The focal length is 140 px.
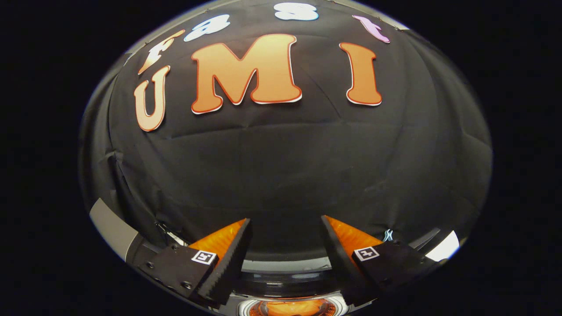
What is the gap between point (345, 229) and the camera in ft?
0.35

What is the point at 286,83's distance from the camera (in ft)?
1.28

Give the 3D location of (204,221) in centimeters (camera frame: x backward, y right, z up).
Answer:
(-64.5, -46.3, -40.5)

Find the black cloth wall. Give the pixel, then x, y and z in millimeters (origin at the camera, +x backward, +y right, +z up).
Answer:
(285, 175), at (-519, 2, -65)

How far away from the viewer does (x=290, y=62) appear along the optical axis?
14.04 inches

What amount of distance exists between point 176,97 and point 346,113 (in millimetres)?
651

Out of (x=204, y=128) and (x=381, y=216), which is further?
(x=381, y=216)

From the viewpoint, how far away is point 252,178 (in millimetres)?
523

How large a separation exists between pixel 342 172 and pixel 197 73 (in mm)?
720

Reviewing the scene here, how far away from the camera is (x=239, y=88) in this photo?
38.8 cm

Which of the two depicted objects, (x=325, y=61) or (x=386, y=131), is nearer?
(x=325, y=61)

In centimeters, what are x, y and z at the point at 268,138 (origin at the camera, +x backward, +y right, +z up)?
(-46.5, -5.6, 8.2)

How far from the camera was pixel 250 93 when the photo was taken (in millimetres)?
400

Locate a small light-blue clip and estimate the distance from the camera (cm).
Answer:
[388,235], 76.6 cm

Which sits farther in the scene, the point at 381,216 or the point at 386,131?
the point at 381,216

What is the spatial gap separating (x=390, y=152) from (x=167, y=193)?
1176 mm

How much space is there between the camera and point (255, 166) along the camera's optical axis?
1.650ft

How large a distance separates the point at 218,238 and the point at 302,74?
505 mm

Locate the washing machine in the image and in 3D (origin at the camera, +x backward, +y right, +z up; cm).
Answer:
(285, 265), at (-77.5, 0.5, -92.2)

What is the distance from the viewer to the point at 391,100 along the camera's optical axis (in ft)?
1.31
